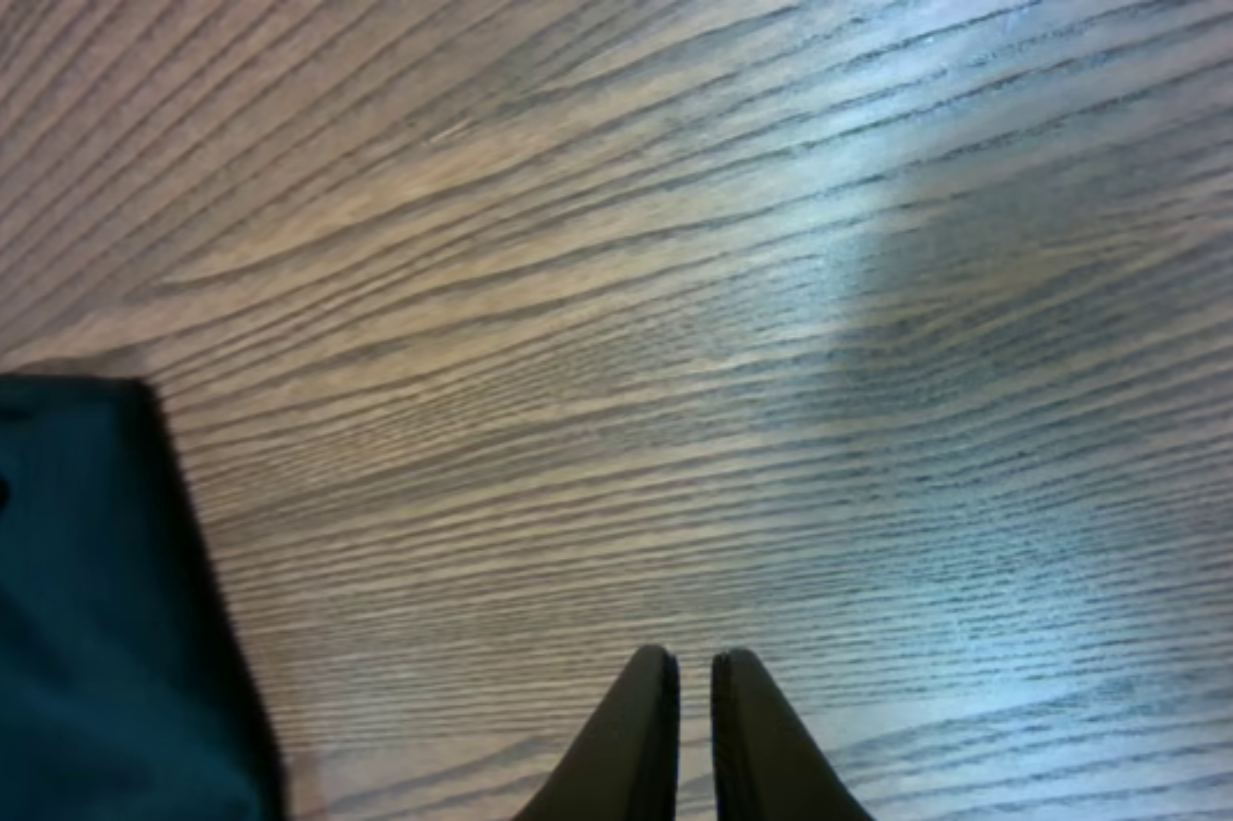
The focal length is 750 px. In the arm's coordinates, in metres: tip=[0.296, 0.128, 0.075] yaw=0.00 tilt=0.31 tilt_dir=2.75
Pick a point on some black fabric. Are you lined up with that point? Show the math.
Black fabric: at (114, 738)
Where the gripper would land: (800, 457)
Error right in the image ~ -0.253 m
Error up in the image ~ -0.143 m
Image right, in the arm's axes = (cos(yaw), sin(yaw)) = (cos(0.00), sin(0.00)) = (1.000, 0.000)
Image up, in the arm's axes = (-sin(yaw), cos(yaw)) = (0.000, 1.000)
Move = error right * image right + error up * image up = -0.253 * (1.000, 0.000) + (-0.143) * (0.000, 1.000) = (-0.253, -0.143) m
Target = tip + move = (0.296, 0.128) + (-0.253, -0.143) = (0.043, -0.015) m
Distance to move = sqrt((-0.253)**2 + (-0.143)**2) = 0.291 m
Lined up (within 0.02 m)? 0.291 >= 0.02, so no
